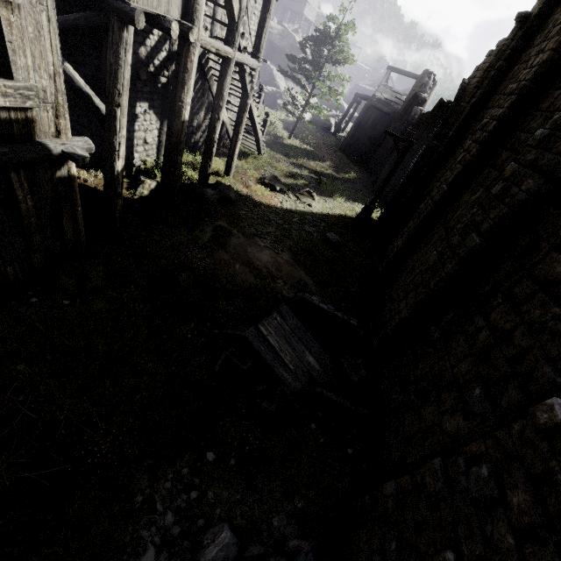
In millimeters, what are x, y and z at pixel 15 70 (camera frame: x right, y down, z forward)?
(-3739, -2960, 3955)

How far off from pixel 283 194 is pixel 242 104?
4644 mm

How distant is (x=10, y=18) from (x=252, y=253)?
721 cm

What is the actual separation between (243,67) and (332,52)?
1418 cm

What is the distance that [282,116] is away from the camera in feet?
92.0

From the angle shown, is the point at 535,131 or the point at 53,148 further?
the point at 535,131

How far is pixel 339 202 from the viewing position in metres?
17.5

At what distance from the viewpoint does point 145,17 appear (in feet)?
20.2

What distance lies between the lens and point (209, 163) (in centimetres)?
1110

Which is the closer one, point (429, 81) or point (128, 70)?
point (128, 70)

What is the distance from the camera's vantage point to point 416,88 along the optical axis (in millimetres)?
22500

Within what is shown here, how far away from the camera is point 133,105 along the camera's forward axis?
9258 mm

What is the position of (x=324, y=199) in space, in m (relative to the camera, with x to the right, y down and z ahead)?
(2.69, -4.93, 17.05)

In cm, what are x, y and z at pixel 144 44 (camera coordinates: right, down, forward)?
(-417, -723, 859)

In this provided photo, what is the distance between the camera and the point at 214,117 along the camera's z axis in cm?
1014

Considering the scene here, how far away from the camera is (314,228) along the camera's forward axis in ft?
45.0

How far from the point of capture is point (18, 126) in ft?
14.4

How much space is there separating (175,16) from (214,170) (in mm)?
7220

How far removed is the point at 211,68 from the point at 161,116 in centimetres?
364

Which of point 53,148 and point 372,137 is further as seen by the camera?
point 372,137

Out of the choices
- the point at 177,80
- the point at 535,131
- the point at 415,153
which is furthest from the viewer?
the point at 415,153

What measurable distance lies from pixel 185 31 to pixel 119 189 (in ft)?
13.8

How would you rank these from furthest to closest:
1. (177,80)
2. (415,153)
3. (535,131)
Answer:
(415,153)
(177,80)
(535,131)
